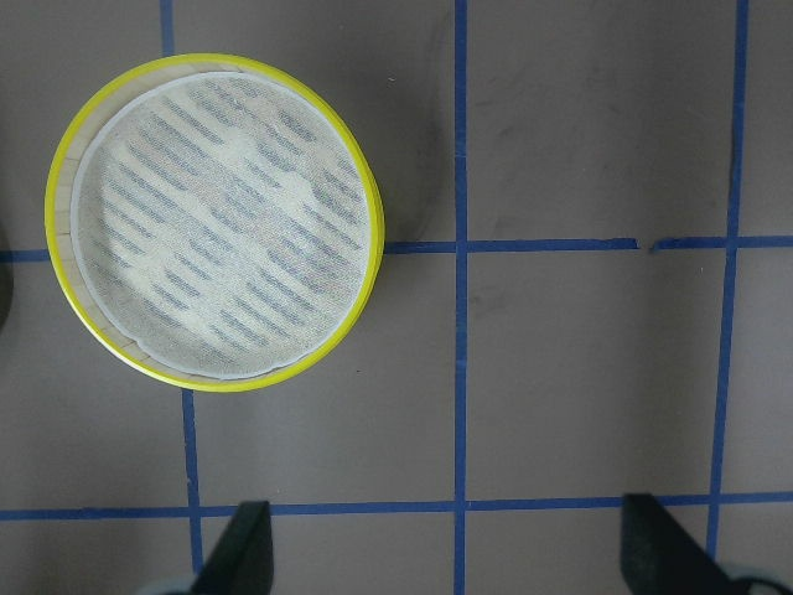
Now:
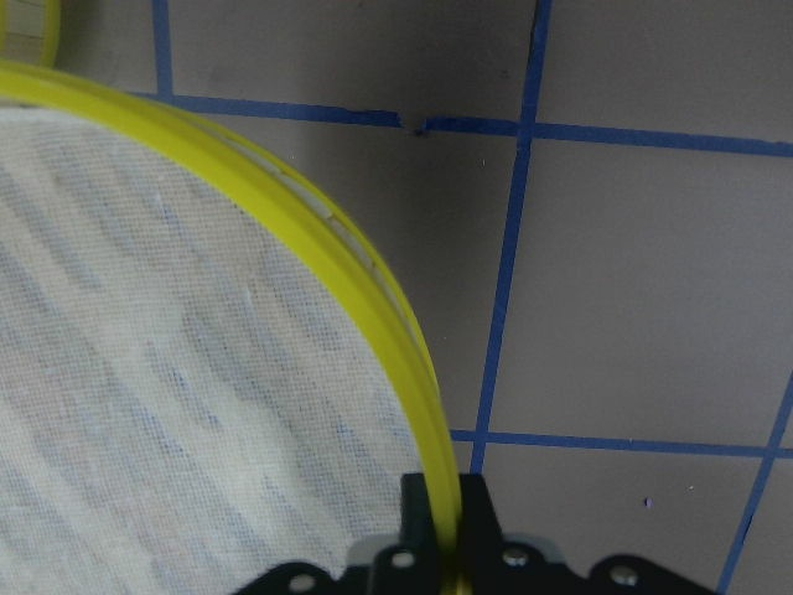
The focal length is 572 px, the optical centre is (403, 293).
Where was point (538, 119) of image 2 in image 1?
[740, 234]
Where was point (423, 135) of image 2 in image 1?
[655, 253]
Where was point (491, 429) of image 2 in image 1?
[722, 492]
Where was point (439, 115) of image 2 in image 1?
[666, 238]
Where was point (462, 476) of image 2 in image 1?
on the gripper
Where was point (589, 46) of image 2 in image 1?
[772, 179]
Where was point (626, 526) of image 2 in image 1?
out of view
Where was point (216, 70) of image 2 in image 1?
[500, 220]
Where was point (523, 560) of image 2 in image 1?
on the gripper
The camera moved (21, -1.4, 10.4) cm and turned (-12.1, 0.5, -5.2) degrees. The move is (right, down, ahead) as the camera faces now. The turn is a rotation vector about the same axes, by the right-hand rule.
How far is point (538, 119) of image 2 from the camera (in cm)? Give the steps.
In image 1: (740, 234)
Lens distortion: small
Without the rotation = (740, 234) rotated by (12.1, -0.5, 5.2) degrees = (756, 141)
Shift in x = 756 - 538 = 218 px
Pixels from centre = 756 - 403 = 353 px
Depth = (focal length × move right - pixels from centre × move ahead) / shift = (572 × 21 - 353 × 10.4) / 218 = (12012 - 3671.2) / 218 = 8340.8 / 218 = 38.3 cm
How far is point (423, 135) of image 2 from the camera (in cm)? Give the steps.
In image 1: (655, 253)
Lens distortion: small
Without the rotation = (655, 253) rotated by (12.1, -0.5, 5.2) degrees = (666, 152)
Shift in x = 666 - 423 = 243 px
Pixels from centre = 666 - 403 = 263 px
Depth = (focal length × move right - pixels from centre × move ahead) / shift = (572 × 21 - 263 × 10.4) / 243 = (12012 - 2735.2) / 243 = 9276.8 / 243 = 38.2 cm
